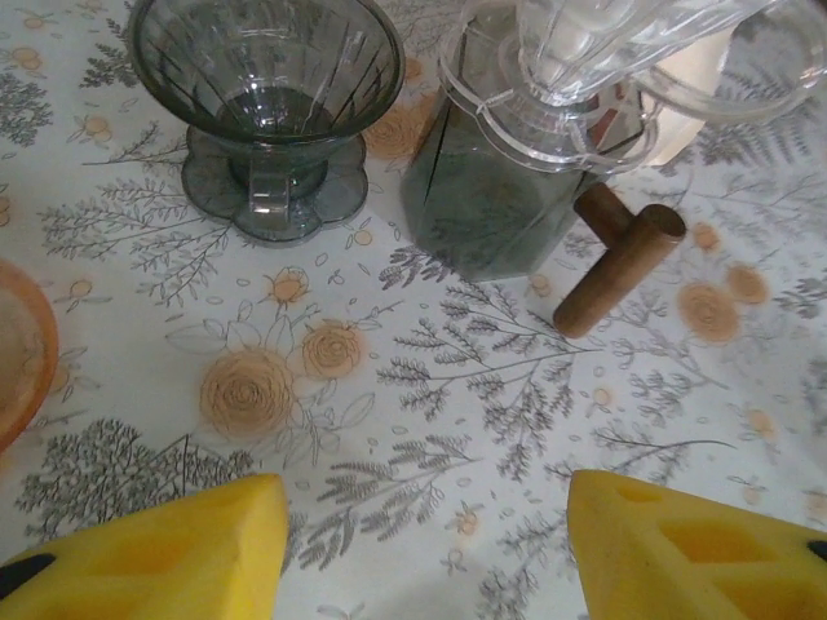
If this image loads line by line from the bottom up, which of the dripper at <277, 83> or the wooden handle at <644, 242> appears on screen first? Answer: The wooden handle.
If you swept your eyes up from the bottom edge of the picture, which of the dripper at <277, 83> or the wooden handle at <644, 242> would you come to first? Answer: The wooden handle.
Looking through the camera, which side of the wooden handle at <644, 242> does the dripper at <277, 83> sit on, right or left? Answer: Left.
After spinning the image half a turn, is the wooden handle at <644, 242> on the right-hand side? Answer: No.
